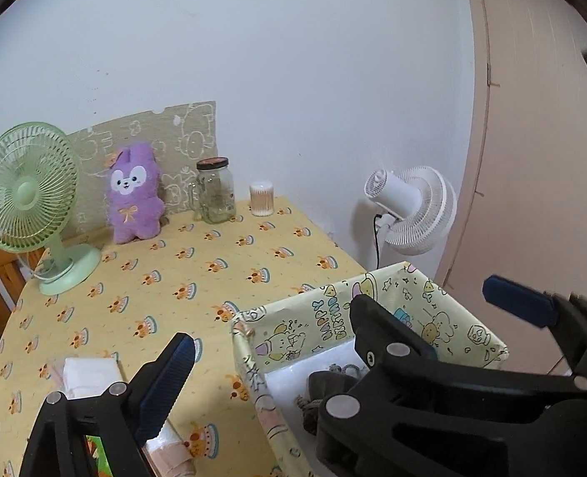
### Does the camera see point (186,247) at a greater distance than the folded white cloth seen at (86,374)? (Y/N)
Y.

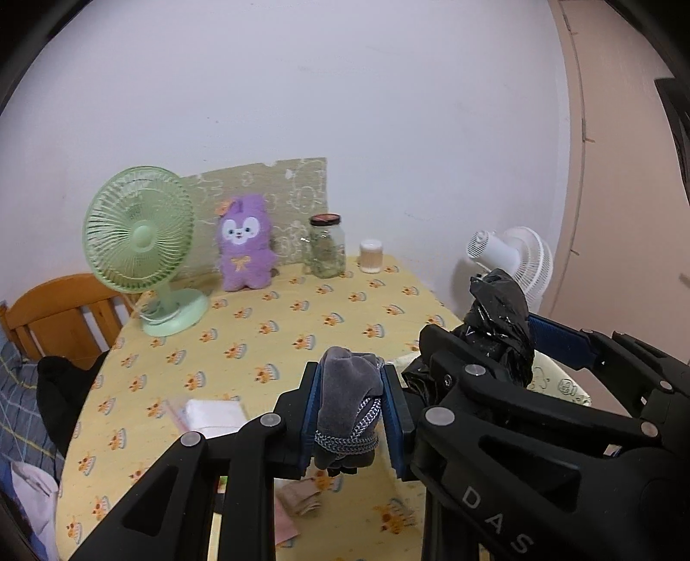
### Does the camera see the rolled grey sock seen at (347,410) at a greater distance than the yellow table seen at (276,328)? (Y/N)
N.

